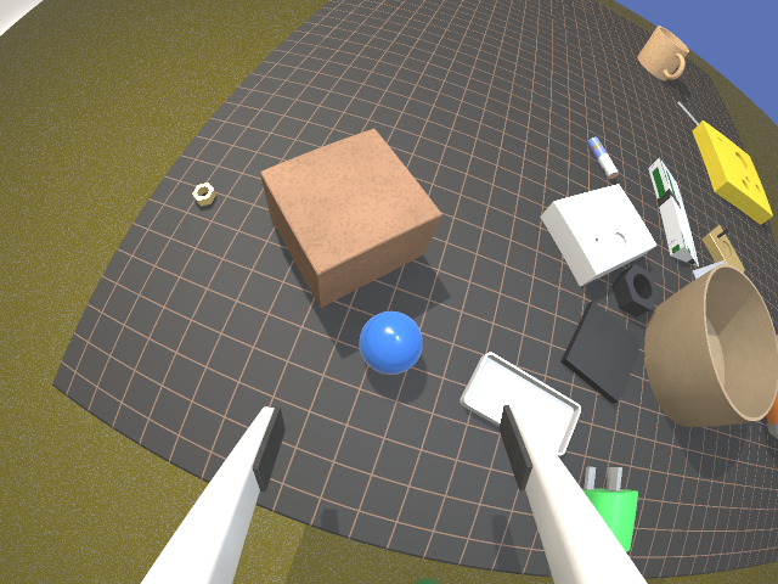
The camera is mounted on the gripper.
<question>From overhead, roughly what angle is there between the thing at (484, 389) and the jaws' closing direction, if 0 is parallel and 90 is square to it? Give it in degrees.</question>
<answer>30</answer>
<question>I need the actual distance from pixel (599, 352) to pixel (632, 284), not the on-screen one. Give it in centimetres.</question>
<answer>7</answer>
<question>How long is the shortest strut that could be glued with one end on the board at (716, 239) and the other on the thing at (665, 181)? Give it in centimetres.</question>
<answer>2</answer>
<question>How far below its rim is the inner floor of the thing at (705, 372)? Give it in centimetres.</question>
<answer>7</answer>
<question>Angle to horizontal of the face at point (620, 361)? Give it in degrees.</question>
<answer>0</answer>
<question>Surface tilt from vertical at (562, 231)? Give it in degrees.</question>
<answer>0</answer>
